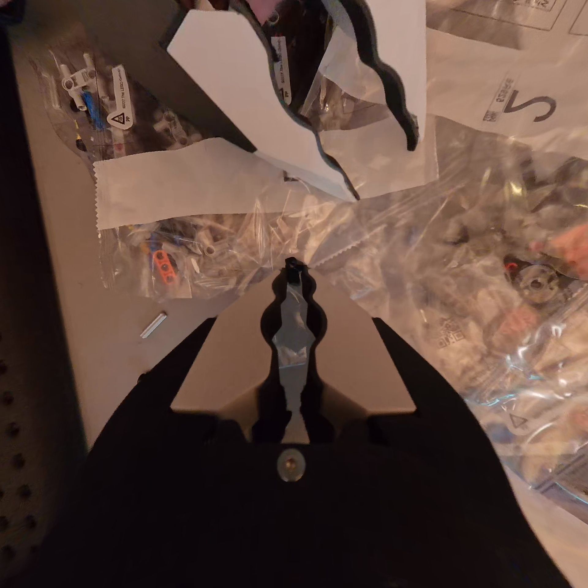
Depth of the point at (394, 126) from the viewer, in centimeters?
14.5

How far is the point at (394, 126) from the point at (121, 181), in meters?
0.161

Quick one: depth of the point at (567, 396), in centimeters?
12.7

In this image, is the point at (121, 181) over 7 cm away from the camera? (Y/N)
Y

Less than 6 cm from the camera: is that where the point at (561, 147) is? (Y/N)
N

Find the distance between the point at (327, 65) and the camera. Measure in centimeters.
14.5

